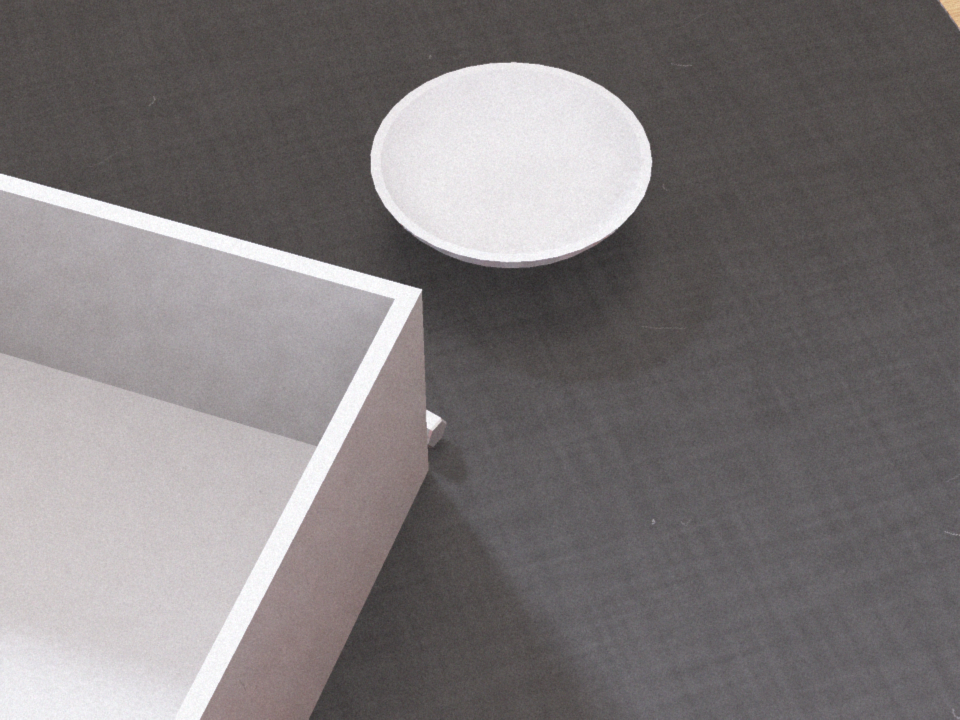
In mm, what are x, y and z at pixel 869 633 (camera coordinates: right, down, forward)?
(102, 71, 565)

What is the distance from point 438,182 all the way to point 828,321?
127 mm

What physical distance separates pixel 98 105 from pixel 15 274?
11.8 centimetres

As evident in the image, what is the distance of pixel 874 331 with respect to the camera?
0.63m

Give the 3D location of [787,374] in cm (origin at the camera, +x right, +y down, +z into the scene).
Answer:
(8.8, 0.4, 62.1)

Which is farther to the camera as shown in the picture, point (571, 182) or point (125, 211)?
point (571, 182)

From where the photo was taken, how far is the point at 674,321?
635mm

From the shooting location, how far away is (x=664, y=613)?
569 millimetres

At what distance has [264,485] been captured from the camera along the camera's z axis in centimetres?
59.3

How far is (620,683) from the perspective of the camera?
55.6 centimetres

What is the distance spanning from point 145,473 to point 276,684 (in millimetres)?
104

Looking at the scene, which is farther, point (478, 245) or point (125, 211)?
point (478, 245)

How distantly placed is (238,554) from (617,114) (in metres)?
0.19

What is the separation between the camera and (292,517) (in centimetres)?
49.8

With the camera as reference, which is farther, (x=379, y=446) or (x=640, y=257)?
(x=640, y=257)

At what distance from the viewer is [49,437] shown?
1.982 feet

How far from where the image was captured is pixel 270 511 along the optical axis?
1.927 feet
